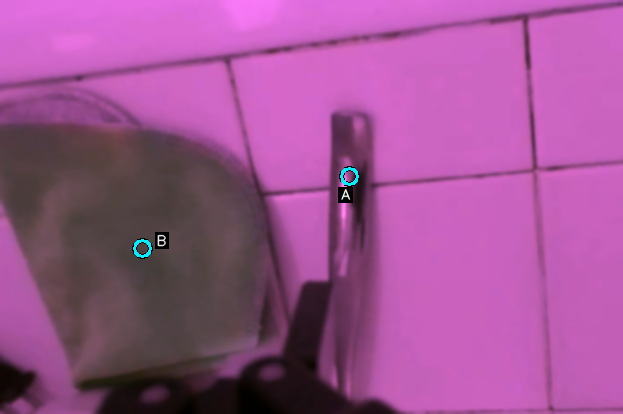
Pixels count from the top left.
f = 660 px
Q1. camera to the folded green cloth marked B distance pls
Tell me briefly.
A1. Depth: 26.6 cm.

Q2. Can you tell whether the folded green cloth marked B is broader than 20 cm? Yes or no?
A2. No

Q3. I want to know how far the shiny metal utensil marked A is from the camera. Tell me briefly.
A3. It's 25.7 cm away.

